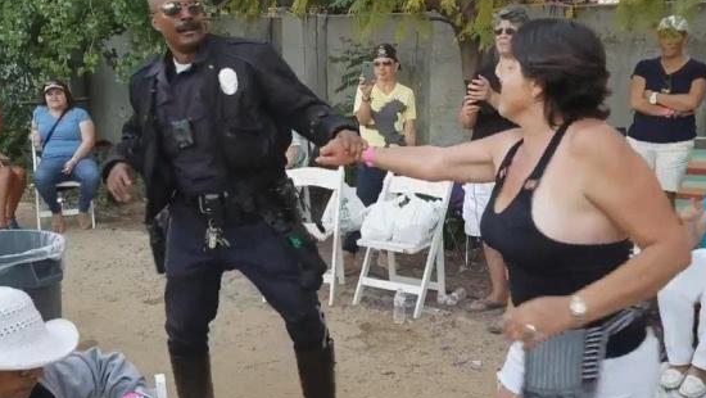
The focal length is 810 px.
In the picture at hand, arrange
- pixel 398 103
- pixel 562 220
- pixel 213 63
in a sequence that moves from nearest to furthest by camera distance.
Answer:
pixel 562 220
pixel 213 63
pixel 398 103

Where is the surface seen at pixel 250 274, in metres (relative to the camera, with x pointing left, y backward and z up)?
(0.41, -3.27, -0.30)

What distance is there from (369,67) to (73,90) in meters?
5.92

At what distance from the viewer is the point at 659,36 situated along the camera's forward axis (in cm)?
444

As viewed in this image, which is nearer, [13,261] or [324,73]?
[13,261]

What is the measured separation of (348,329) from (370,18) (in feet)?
6.56

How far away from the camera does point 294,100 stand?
321cm

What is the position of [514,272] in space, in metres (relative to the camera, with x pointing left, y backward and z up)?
(-0.44, -2.18, -0.20)

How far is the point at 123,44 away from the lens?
997cm

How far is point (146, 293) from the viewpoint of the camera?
5950mm

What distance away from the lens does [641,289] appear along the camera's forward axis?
74.5 inches

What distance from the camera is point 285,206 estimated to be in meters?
3.29

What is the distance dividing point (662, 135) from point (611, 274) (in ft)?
13.0

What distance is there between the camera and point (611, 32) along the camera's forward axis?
22.3 ft

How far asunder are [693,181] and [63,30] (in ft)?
20.2

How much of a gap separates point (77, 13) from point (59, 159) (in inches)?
66.4

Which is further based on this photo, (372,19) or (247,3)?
(247,3)

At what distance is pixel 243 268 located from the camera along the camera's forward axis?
10.7ft

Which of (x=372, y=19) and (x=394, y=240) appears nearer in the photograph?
(x=372, y=19)

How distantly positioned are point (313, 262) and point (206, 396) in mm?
854

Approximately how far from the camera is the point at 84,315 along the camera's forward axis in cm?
552

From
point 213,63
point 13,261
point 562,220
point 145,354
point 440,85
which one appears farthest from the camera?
point 440,85

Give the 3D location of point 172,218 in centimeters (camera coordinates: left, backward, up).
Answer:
(75, -337, -8)
